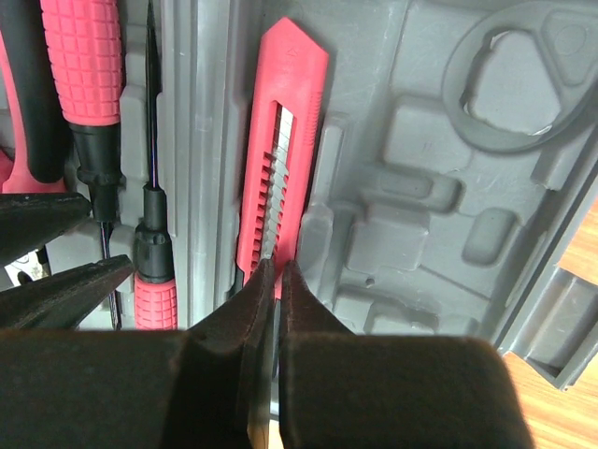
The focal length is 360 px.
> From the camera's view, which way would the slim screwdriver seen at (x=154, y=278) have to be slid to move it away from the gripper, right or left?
Left
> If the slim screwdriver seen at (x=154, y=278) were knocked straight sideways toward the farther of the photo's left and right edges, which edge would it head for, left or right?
Right
